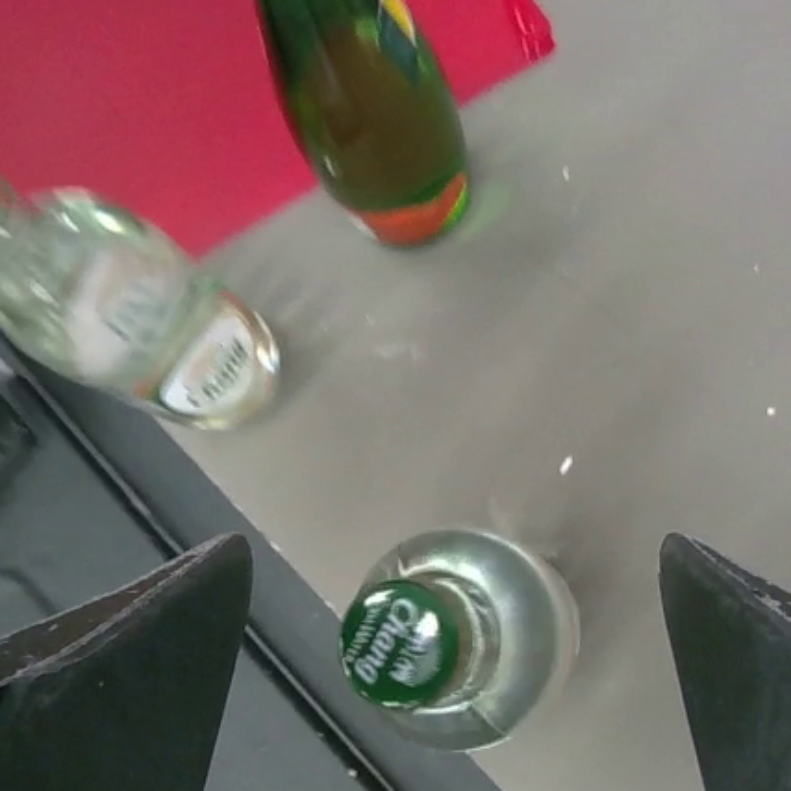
Find the true width of the green cap at pixel column 401, row 638. (in cm)

2.5 cm.

What is the distance between the camera and the green cap at pixel column 401, row 638 (cm)?

14.5 cm.

What's the 3D distance the green-capped bottle at pixel column 462, row 625 to the green cap at pixel column 401, row 638 (cm)?

1.4 cm.

How far does the camera sit from the green-capped bottle at pixel column 462, row 625 (cm)?

15.3 cm.

